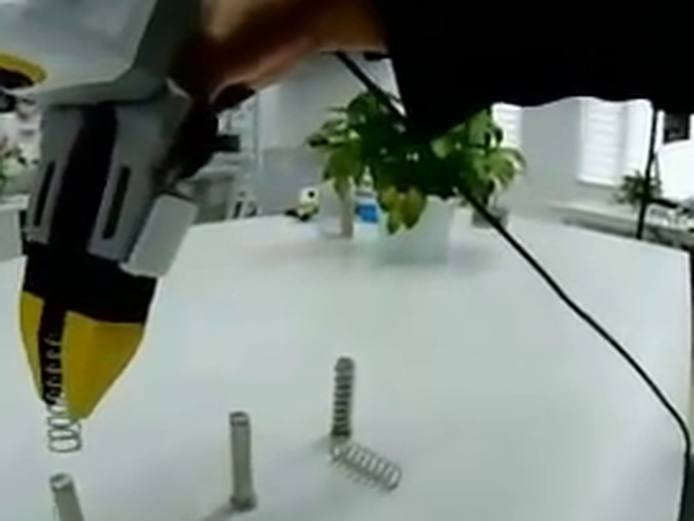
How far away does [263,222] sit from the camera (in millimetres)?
1511

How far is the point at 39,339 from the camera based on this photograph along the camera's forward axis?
0.631 feet

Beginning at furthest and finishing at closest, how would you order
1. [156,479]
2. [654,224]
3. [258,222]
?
[654,224], [258,222], [156,479]

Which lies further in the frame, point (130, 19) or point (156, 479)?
point (156, 479)

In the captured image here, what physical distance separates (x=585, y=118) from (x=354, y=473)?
509.8 cm

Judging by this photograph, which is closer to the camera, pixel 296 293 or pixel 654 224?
pixel 296 293

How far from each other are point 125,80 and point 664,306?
0.948 m

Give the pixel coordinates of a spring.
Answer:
(64, 433)

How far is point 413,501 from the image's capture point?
0.964 feet

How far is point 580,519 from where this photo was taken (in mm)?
275

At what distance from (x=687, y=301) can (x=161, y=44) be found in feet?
3.451

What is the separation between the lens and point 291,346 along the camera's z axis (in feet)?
1.789

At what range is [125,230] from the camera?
0.175 m

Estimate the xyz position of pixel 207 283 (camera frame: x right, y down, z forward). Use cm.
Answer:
(-21.0, 3.1, 79.3)

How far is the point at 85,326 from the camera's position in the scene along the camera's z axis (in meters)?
0.179

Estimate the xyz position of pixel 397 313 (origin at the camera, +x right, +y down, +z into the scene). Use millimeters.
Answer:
(64, 67, 675)

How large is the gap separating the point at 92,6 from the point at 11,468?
0.301 m

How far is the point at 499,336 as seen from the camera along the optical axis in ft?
2.012
